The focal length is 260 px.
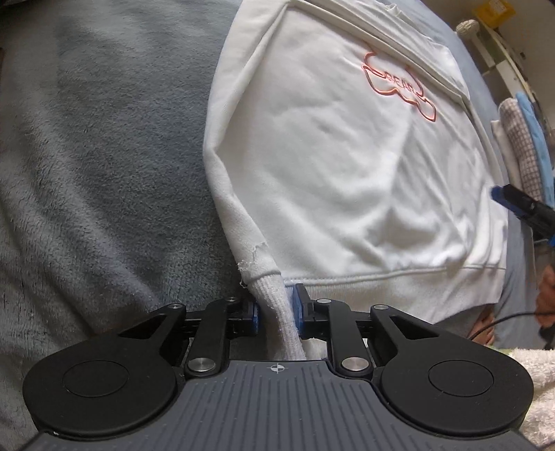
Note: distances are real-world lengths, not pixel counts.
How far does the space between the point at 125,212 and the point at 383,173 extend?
0.199 metres

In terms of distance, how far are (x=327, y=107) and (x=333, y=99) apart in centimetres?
1.4

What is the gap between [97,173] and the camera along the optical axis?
0.409 feet

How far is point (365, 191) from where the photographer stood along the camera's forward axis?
0.643 feet

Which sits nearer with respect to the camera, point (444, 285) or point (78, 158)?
point (78, 158)

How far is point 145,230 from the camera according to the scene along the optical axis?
136mm

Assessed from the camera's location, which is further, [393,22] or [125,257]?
[393,22]

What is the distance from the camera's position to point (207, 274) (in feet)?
0.488

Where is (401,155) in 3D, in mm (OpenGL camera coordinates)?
(120, 69, -226)

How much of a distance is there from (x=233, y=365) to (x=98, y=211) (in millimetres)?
120

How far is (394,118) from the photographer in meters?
0.237

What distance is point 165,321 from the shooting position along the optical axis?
3.16 inches

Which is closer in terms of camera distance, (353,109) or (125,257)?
(125,257)

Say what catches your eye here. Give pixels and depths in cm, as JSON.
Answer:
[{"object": "ribbed cuff", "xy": [273, 305], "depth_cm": 11.5}, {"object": "grey fleece blanket", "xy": [97, 156], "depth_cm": 12.5}]

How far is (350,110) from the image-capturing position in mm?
212

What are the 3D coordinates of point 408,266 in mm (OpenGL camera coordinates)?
(114, -35, -205)

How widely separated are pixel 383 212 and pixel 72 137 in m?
0.232

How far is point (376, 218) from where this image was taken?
192mm
